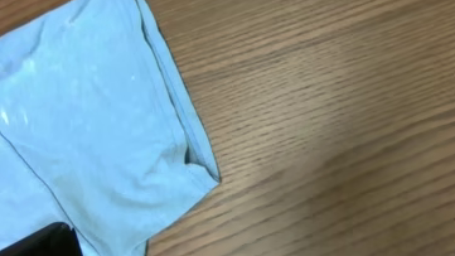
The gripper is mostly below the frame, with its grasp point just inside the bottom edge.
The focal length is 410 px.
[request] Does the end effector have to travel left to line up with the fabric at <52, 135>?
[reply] Yes
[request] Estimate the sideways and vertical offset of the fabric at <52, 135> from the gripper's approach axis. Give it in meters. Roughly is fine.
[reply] 0.18 m left and 0.09 m down
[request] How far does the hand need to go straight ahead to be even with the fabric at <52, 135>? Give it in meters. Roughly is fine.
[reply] 0.21 m
